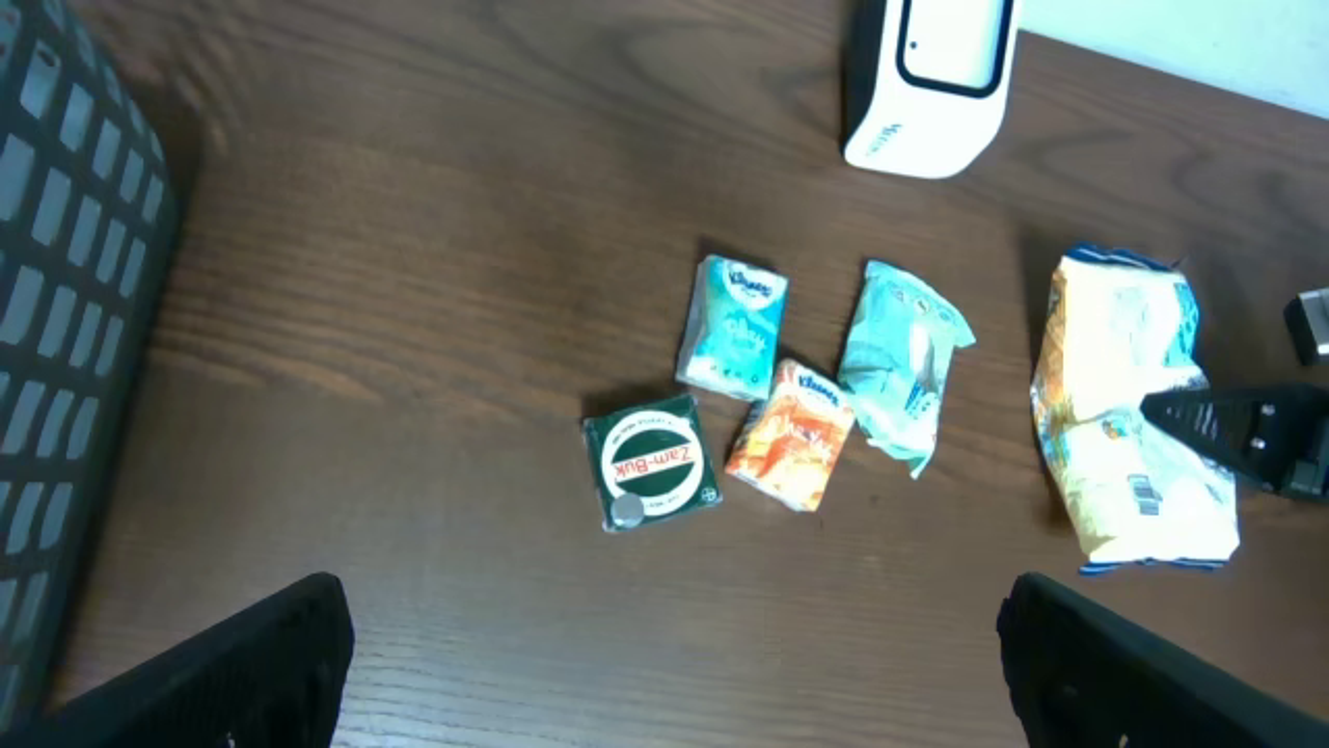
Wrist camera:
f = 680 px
The teal pouch would linger in the frame longest under a pan in which direction, right or left?
=> right
If we cropped this photo down to only its left half, would the teal pouch still be in it?
=> no
